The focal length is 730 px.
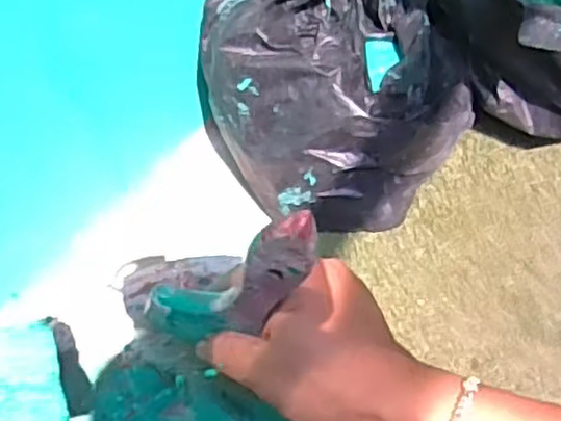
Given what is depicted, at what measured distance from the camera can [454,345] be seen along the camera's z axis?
0.65m

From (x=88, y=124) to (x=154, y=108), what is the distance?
75 millimetres

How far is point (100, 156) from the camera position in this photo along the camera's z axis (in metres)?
0.74

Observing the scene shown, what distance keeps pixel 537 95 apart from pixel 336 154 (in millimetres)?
221

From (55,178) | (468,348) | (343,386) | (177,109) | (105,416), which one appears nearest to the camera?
(343,386)

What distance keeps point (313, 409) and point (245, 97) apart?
0.39 metres

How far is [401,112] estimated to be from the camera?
2.233ft

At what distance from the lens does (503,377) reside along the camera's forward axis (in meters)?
0.63

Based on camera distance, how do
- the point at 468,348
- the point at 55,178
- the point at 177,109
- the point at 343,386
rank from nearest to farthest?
1. the point at 343,386
2. the point at 468,348
3. the point at 55,178
4. the point at 177,109

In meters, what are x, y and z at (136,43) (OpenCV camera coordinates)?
(-0.145, -0.169, 0.742)

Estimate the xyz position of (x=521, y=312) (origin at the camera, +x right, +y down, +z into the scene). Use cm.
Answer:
(22.2, 9.4, 66.5)

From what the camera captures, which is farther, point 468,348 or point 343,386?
point 468,348

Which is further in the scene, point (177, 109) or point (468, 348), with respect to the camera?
point (177, 109)

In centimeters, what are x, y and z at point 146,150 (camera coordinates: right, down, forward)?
(-14.2, -6.4, 77.7)

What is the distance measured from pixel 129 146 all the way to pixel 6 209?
14.1 cm

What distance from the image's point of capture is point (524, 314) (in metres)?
0.66

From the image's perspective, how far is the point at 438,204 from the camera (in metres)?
0.74

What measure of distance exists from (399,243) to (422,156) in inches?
3.55

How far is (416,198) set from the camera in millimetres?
745

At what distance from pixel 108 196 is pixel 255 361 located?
1.489ft

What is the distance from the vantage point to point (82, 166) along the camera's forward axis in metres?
0.73

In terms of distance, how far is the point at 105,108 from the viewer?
0.74m
